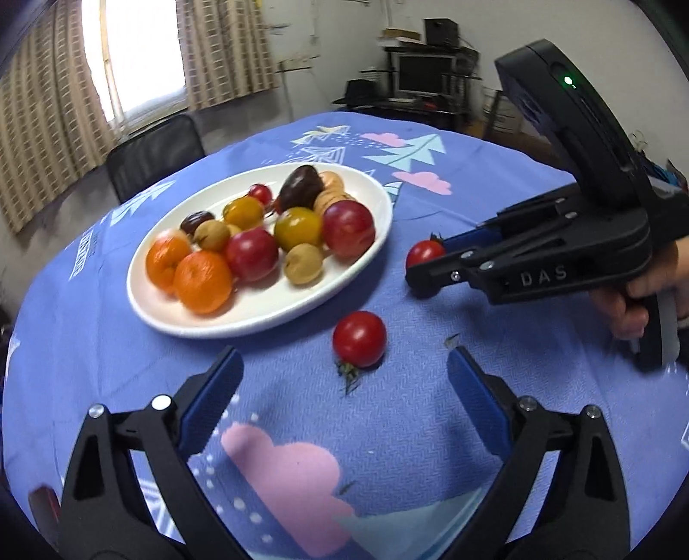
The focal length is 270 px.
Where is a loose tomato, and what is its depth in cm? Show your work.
Pixel: (359, 338)
Opposite edges: (350, 364), (369, 312)
Size in the image = sqrt((369 - 350)^2 + (364 - 312)^2) = 55 px
Real size: about 3.0 cm
Depth = focal length * real size / size in the image = 270 * 3.0 / 55 = 14.7 cm
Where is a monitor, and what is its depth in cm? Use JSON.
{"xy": [424, 80], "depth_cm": 127.9}
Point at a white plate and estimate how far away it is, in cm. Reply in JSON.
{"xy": [240, 329], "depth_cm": 13.0}
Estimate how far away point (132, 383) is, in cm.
13.6
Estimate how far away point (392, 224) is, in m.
0.245
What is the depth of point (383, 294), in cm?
18.3
